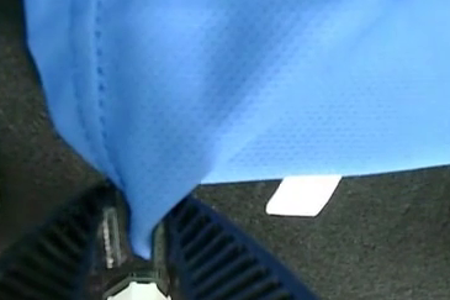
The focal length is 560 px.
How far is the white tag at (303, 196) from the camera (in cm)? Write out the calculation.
Real size ~ 1.9 cm
Edge pixels: (271, 196), (331, 196)
Size in the image = 331 - 271 = 60 px
Depth = focal length * real size / size in the image = 560 * 1.9 / 60 = 17.7 cm
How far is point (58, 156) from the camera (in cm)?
17.7
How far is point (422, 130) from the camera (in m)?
0.146
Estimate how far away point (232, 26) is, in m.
0.123
